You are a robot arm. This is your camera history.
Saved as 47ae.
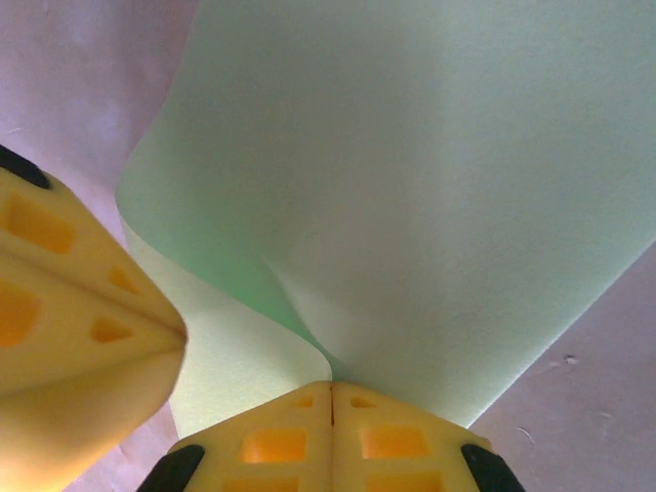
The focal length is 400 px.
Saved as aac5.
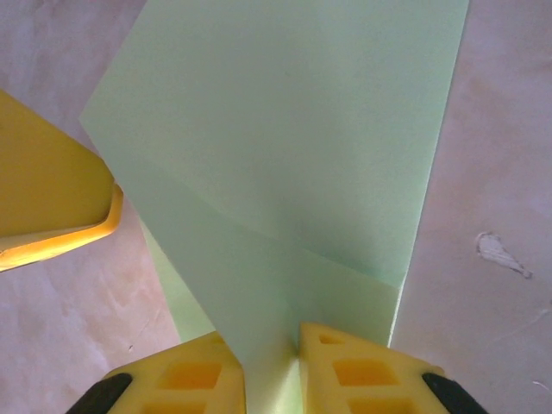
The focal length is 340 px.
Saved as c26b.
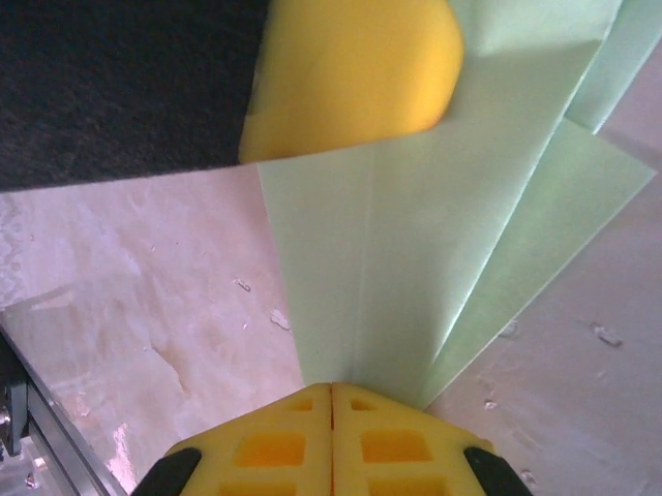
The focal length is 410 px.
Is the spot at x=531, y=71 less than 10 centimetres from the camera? Yes
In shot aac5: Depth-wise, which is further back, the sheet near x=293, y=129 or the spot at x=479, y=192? The sheet near x=293, y=129
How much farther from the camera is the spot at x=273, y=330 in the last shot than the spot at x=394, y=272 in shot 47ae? 2.7 centimetres
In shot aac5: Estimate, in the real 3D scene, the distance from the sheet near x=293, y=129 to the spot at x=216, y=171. 3.0 centimetres
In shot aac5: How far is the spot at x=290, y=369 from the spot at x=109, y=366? 8.6 centimetres
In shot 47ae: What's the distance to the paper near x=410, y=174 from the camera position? 7.6 centimetres
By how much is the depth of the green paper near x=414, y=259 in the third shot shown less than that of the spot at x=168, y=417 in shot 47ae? 4.5 centimetres
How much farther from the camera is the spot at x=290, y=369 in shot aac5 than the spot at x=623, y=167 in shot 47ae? 2.3 centimetres
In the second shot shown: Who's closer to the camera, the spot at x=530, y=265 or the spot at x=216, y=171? The spot at x=530, y=265
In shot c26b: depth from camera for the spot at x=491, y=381 7.2 centimetres
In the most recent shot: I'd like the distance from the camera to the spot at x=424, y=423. 7.1 centimetres
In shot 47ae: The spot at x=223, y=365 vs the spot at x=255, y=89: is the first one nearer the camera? No
